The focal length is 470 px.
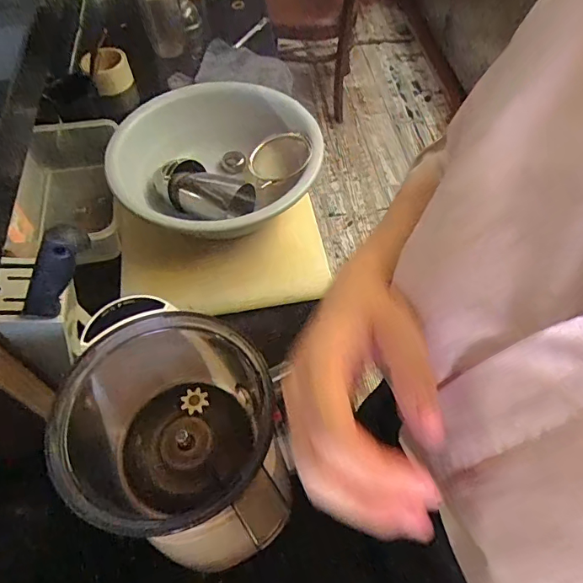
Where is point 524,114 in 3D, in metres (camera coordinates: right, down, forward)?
(0.114, -0.087, 0.230)

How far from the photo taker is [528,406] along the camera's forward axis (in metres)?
0.200

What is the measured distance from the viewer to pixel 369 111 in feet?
7.731

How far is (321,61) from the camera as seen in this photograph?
94.85 inches

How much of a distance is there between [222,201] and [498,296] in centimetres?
51.2

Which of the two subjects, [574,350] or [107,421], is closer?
[574,350]

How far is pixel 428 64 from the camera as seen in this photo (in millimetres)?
2601

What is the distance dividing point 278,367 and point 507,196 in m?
0.262

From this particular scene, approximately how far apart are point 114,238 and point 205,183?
15.5 centimetres

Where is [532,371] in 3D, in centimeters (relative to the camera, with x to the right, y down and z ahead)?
(10.2, 3.4, 20.0)

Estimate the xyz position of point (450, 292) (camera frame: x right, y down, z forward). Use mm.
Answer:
(81, 1, 239)

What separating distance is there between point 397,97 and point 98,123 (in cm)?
202.0

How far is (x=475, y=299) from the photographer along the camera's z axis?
22.6 centimetres

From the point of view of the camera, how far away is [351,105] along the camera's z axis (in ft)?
7.734

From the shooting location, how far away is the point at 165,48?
101.7cm

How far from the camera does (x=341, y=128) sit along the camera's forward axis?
227.6cm

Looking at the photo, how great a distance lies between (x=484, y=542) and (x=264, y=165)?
58.6 centimetres

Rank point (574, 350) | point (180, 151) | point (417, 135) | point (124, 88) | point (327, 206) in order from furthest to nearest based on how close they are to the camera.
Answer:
point (417, 135)
point (327, 206)
point (124, 88)
point (180, 151)
point (574, 350)

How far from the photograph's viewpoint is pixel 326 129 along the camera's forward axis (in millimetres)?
2241

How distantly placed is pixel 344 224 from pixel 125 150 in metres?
1.293

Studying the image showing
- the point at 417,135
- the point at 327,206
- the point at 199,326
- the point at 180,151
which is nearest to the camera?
the point at 199,326

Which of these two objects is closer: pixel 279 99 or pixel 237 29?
pixel 279 99

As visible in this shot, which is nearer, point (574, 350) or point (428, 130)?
point (574, 350)
